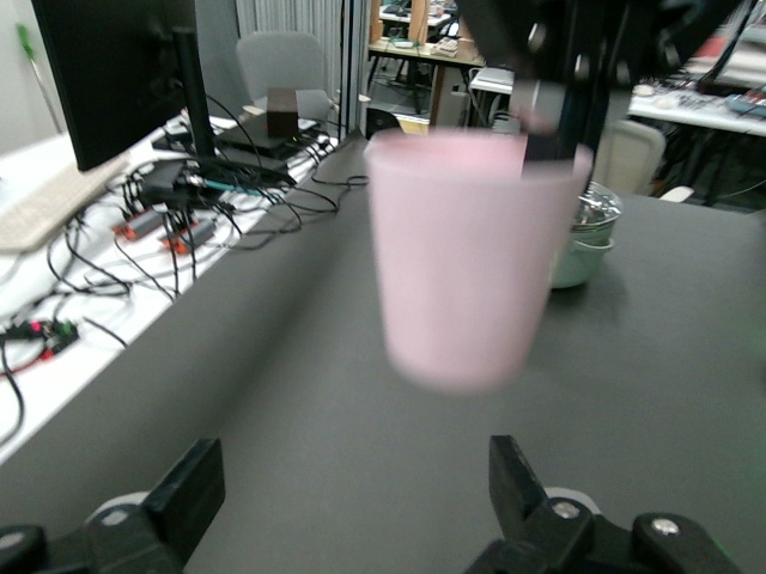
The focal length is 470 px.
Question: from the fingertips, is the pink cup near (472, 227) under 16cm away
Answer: yes

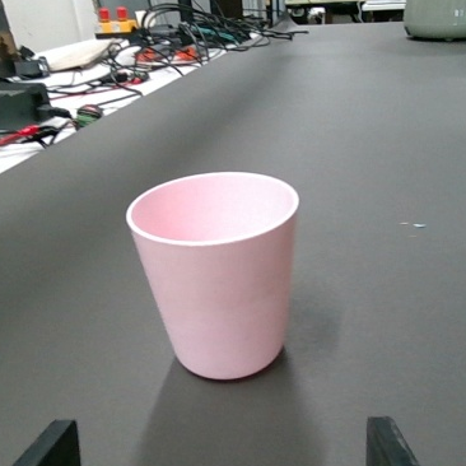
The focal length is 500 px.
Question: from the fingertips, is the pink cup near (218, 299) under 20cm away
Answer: yes

